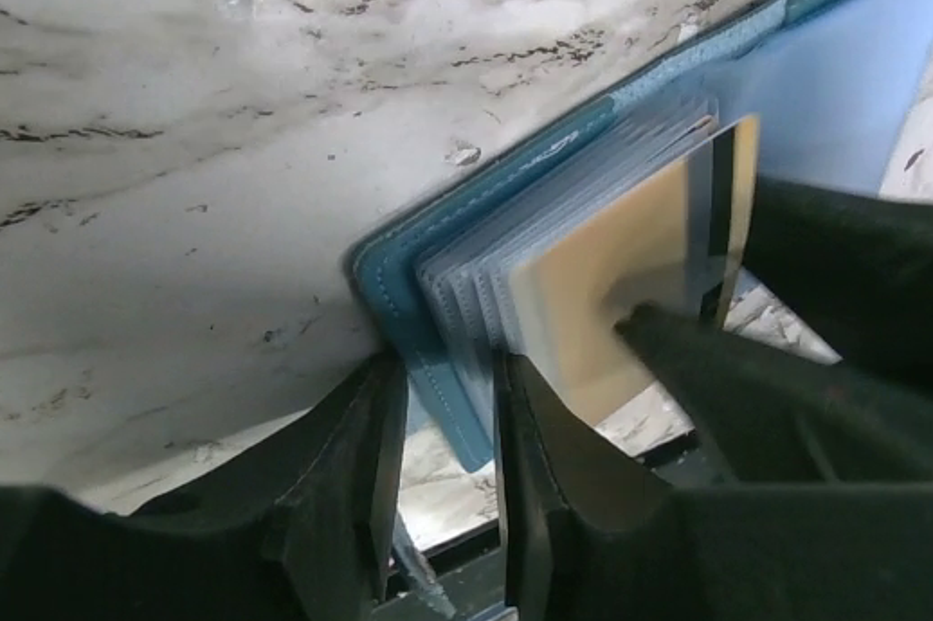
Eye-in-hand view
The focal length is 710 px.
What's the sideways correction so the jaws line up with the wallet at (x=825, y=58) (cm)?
The sideways correction needed to align the end effector with the wallet at (x=825, y=58) is 8.7 centimetres to the right.
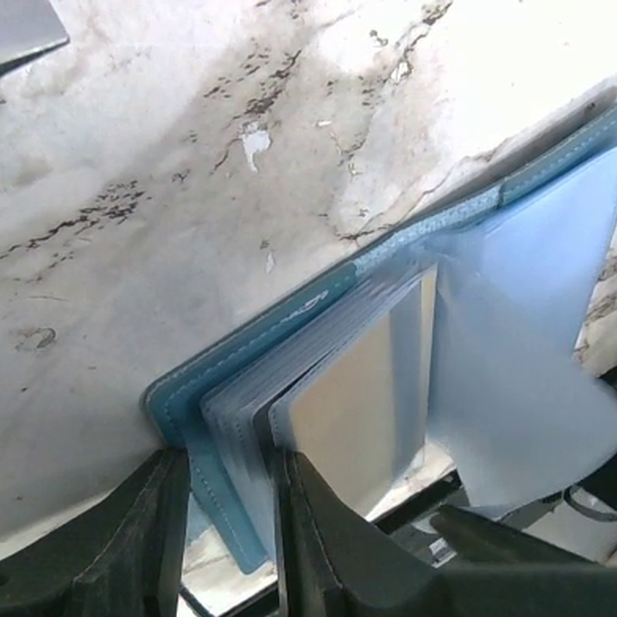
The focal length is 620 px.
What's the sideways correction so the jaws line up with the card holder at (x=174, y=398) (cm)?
The sideways correction needed to align the end effector with the card holder at (x=174, y=398) is 1.1 centimetres to the left.
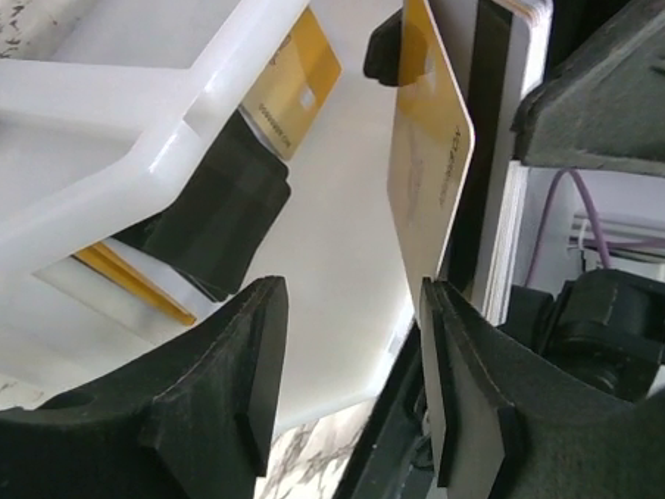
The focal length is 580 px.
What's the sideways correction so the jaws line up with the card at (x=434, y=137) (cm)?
The sideways correction needed to align the end effector with the card at (x=434, y=137) is 2.0 centimetres to the right.
